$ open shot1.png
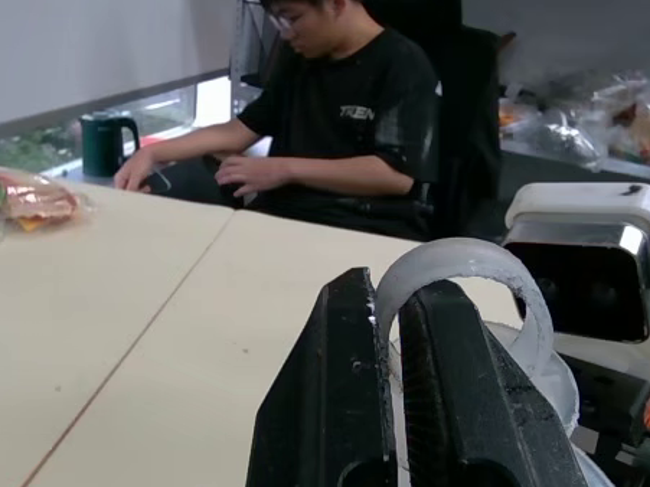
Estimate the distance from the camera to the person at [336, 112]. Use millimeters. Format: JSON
{"answer_mm": 1074}
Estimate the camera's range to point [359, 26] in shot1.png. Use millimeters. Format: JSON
{"answer_mm": 1041}
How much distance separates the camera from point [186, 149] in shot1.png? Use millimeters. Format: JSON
{"answer_mm": 1163}
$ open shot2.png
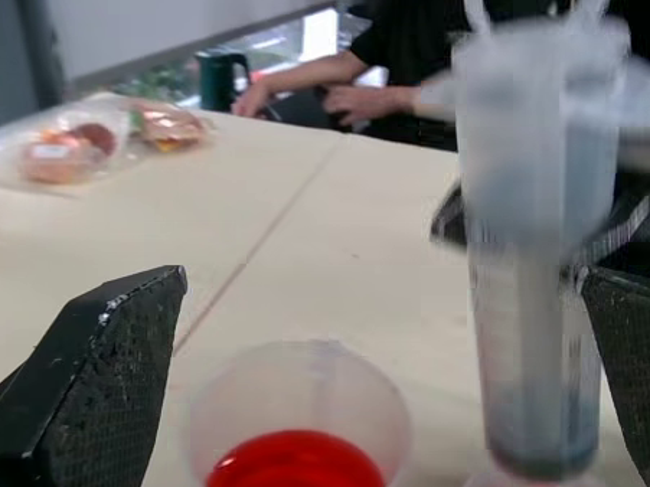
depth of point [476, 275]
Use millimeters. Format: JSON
{"answer_mm": 155}
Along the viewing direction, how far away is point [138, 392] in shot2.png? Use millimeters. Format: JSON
{"answer_mm": 78}
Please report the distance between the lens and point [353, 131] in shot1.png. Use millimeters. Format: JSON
{"answer_mm": 1069}
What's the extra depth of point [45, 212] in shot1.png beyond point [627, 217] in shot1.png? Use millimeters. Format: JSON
{"answer_mm": 432}
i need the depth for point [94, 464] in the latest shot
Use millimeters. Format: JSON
{"answer_mm": 66}
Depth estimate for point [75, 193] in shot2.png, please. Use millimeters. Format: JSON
{"answer_mm": 574}
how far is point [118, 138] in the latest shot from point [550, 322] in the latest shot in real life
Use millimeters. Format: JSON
{"answer_mm": 578}
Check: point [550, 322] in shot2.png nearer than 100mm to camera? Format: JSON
{"answer": false}
